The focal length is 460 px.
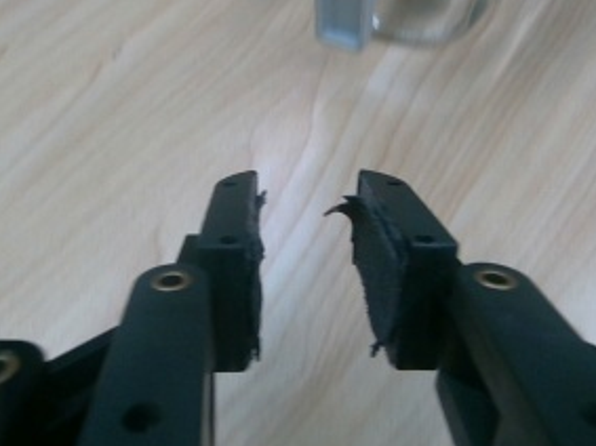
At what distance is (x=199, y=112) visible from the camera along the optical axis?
7.85 inches

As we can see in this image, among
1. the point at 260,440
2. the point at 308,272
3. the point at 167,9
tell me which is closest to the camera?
the point at 260,440

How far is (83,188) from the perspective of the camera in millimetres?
183

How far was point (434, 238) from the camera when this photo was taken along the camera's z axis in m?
0.08

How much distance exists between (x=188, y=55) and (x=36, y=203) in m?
0.10

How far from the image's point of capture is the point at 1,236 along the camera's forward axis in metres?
0.17

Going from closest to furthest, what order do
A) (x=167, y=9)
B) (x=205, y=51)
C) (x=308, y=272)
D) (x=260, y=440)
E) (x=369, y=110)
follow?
(x=260, y=440) < (x=308, y=272) < (x=369, y=110) < (x=205, y=51) < (x=167, y=9)

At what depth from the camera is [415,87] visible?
196 mm

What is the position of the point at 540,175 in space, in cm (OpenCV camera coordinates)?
(8.7, -1.7, 16.8)

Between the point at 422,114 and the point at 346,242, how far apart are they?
67 mm

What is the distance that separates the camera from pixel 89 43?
0.23 m

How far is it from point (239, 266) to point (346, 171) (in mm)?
105

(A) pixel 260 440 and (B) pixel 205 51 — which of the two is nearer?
(A) pixel 260 440

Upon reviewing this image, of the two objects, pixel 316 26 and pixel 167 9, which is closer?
pixel 316 26

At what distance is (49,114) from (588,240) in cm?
22.5

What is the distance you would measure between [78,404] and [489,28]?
0.22 m

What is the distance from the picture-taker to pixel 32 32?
0.798 ft

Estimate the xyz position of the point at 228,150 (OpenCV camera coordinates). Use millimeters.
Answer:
(-29, -30, 187)

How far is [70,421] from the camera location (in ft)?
0.20

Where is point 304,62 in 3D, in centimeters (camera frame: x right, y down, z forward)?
(0.3, -7.4, 21.0)

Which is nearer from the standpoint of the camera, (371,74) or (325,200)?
(325,200)

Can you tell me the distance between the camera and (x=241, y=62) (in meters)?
0.21

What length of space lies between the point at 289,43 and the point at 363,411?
6.56 inches
